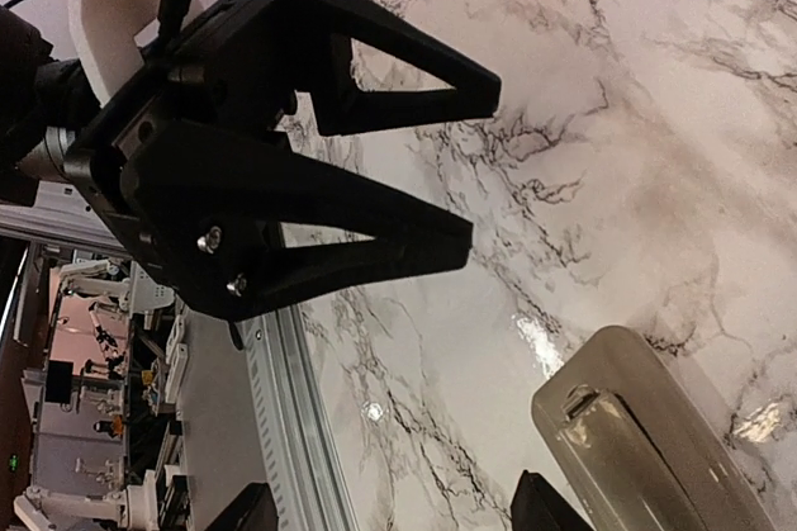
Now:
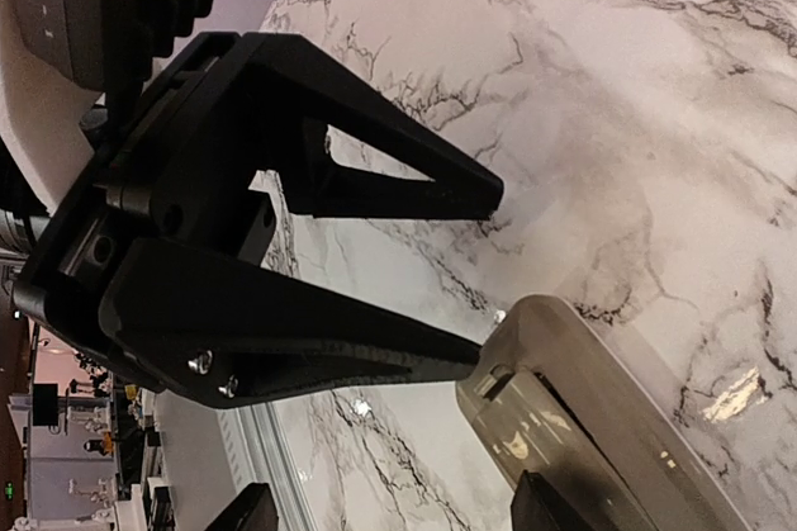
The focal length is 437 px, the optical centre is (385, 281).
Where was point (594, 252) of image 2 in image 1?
[665, 291]
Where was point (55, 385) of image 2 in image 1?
[70, 364]
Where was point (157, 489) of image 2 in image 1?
[175, 477]
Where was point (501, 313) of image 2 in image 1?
[575, 339]
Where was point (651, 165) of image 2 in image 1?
[721, 219]
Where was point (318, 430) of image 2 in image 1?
[372, 434]
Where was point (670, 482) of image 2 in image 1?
[722, 495]
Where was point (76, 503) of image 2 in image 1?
[81, 482]
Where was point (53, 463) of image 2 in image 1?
[62, 440]
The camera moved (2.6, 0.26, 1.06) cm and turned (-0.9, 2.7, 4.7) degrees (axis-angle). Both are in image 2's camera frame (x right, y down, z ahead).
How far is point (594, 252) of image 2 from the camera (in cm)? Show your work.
Match in image 1: (665, 291)
Lens distortion: too large to triangulate
Depth ≈ 12.2 cm
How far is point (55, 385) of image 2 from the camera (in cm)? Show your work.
Match in image 1: (70, 364)
Lens distortion: too large to triangulate
Depth ≈ 270.3 cm
